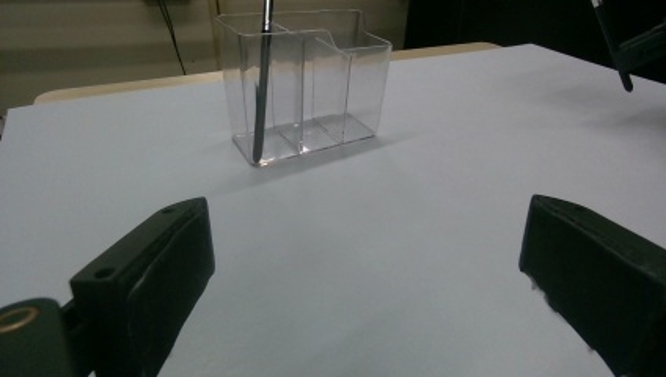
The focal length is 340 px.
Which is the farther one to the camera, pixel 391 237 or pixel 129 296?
pixel 391 237

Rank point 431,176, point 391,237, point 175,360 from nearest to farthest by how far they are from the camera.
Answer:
point 175,360
point 391,237
point 431,176

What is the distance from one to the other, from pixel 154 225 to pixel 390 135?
28.0 centimetres

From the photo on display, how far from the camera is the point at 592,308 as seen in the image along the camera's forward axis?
0.210 feet

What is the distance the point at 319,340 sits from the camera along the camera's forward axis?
163mm

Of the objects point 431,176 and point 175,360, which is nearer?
point 175,360

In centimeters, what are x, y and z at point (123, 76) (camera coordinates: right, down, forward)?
(-78.4, -41.9, 126.7)

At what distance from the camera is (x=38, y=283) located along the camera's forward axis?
0.178 meters

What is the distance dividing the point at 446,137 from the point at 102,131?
0.320m

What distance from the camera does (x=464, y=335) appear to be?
0.559ft

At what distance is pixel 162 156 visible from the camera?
0.911 ft

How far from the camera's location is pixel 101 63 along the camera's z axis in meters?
1.208

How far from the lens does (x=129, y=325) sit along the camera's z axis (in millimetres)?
57

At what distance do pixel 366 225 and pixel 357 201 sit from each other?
25 mm

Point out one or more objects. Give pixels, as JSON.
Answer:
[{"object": "clear plastic organizer", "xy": [308, 84]}]

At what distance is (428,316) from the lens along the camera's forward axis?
0.177 metres

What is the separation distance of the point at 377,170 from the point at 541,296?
143mm

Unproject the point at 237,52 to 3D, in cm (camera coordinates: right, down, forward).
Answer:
(-6.2, -8.9, 22.2)
